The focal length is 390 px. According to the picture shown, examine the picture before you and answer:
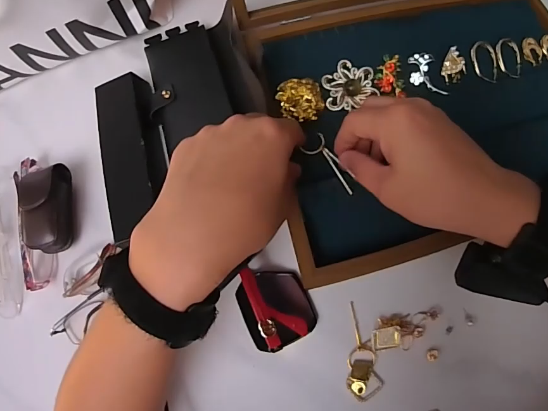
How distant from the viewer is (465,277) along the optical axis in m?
0.246

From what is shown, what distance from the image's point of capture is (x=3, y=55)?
0.341 m

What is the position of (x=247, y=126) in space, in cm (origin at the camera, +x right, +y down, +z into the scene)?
(-1.6, -4.7, 22.8)

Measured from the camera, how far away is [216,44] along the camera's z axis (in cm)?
36.7

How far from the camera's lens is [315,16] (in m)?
0.358

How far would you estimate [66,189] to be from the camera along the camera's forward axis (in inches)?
13.38

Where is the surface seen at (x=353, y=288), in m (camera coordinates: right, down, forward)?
(0.064, 0.068, 0.309)

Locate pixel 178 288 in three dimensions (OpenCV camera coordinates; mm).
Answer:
(-47, 42, 187)

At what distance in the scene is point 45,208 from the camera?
0.313m

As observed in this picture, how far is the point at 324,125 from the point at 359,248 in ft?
0.359

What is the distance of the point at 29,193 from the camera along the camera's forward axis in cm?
32.1

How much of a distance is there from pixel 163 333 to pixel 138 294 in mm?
25

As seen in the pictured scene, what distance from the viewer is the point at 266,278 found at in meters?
0.315

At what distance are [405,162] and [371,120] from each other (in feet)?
0.128

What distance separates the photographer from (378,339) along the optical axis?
0.291m
